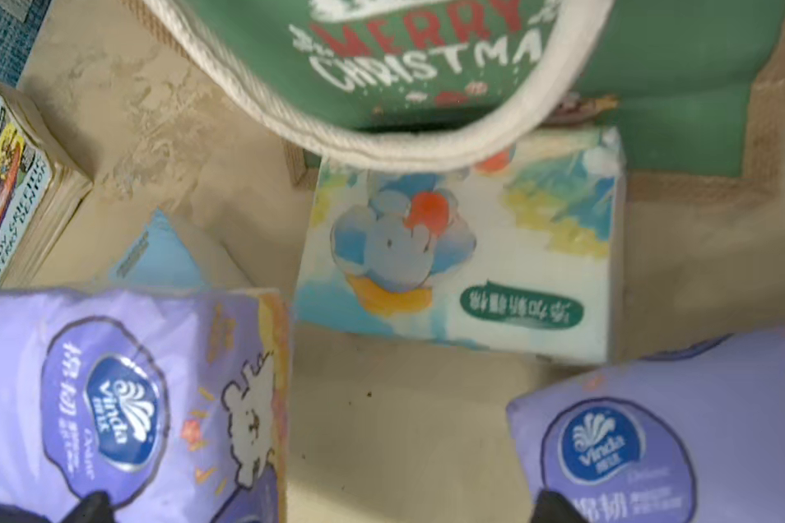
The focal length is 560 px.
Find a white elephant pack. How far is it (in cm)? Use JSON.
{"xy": [476, 253], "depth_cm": 23.1}
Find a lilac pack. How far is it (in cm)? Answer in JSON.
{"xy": [120, 394], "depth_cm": 13.4}
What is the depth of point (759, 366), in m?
0.18
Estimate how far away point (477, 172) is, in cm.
24.3
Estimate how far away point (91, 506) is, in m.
0.09
